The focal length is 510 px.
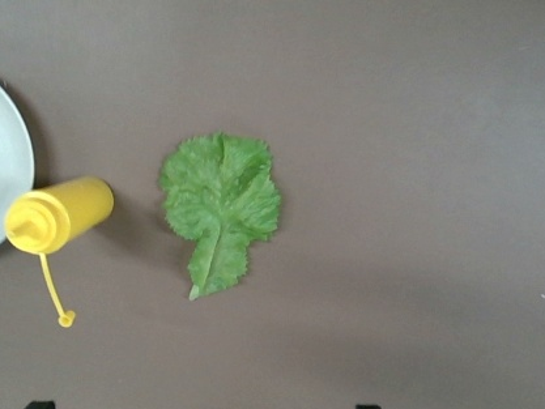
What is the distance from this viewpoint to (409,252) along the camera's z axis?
52.3cm

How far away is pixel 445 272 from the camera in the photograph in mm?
527

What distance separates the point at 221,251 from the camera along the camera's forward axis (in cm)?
49.9

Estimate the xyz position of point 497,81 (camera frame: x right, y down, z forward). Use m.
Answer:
(0.214, -0.117, 0.501)

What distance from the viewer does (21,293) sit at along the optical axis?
20.18 inches

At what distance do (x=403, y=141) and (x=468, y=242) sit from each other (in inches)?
4.89

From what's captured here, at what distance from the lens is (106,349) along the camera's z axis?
52.6 centimetres

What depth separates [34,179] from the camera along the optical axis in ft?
1.624

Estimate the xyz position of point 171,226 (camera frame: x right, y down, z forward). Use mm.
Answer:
(-99, 22, 493)

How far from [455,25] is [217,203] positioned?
0.916ft

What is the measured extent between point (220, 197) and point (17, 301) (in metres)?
0.245

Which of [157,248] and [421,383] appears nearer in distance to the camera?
[157,248]

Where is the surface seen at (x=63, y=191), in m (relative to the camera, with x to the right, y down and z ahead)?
(-0.169, -0.010, 0.399)

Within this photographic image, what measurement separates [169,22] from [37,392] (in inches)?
16.29

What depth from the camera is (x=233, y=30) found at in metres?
0.483

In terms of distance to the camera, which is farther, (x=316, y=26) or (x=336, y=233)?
(x=336, y=233)

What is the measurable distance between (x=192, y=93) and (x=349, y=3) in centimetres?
16.8

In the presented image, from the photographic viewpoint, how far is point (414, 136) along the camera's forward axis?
50.5cm

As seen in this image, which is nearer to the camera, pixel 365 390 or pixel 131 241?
pixel 131 241

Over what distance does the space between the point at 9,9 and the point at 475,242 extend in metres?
0.508

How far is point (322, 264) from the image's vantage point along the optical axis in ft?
1.710
